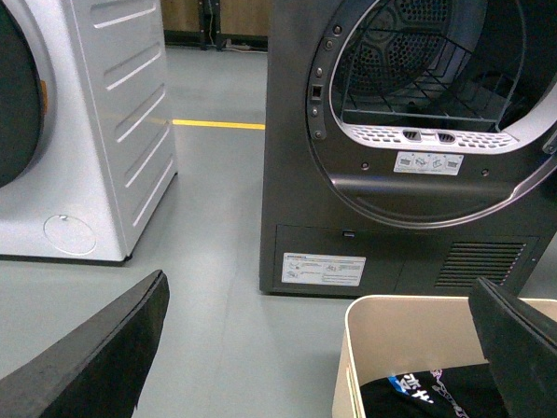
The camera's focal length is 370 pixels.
> what depth is the surface at <6, 58> at
No need to be exact.
0.60 m
> What distance separates the surface at <397, 399> from the surface at <179, 257>? No need to be exact.
0.59 m
> Which one is closer up, the surface at <70, 211> or the surface at <281, 105>?
the surface at <281, 105>
> Is the distance from the camera to the surface at <334, 9> greater than the distance to the surface at <156, 225>? (Y/N)
N
> Tell me if the surface at <179, 257> is farther away than the surface at <397, 399>. (Y/N)
Y
